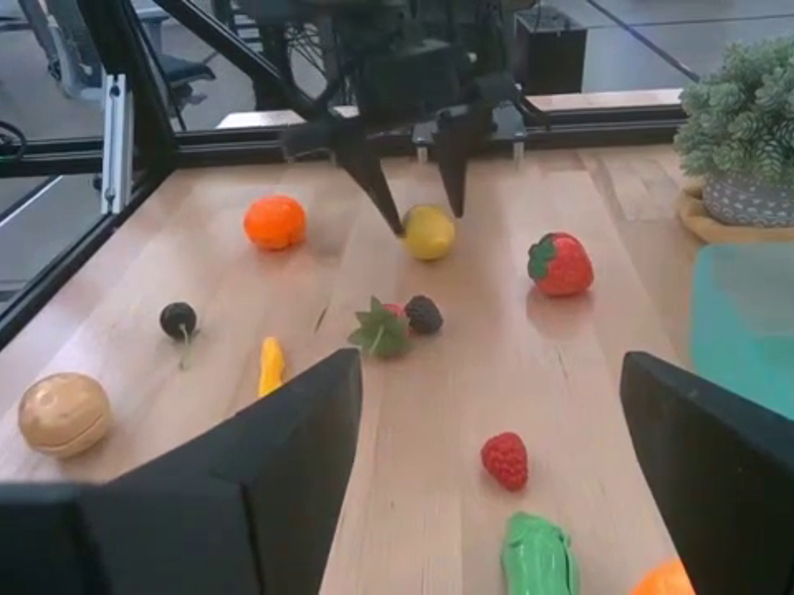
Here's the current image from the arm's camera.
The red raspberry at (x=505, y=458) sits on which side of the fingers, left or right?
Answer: right
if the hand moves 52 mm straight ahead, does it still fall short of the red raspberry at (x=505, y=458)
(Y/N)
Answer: Y
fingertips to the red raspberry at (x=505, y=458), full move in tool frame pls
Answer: right by 19 mm / down by 116 mm / forward by 127 mm
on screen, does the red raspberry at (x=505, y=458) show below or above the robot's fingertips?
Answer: below
